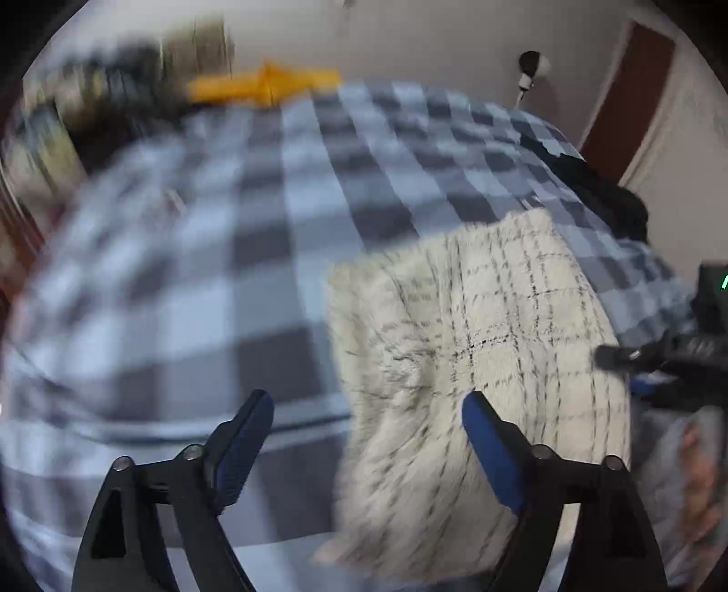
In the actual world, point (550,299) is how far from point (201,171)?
~456 millimeters
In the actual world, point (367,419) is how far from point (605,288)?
~397 millimeters
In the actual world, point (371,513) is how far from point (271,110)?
~636 millimeters
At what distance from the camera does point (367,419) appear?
~130 millimeters
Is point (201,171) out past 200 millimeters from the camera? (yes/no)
yes
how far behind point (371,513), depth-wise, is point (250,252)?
~151 millimeters
